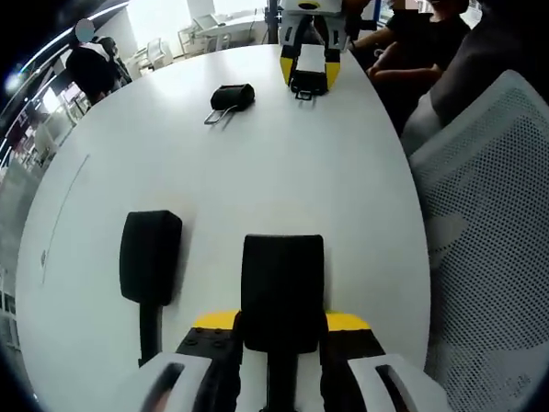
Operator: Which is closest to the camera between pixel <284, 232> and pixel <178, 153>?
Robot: Pixel <284, 232>
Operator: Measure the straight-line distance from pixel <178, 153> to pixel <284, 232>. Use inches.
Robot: 5.9in
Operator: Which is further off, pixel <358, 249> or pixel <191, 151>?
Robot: Pixel <191, 151>
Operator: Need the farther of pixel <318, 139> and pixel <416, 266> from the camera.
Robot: Pixel <318, 139>
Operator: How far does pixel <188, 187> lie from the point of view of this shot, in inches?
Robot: 6.8in
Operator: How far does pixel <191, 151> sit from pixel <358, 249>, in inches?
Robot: 7.5in
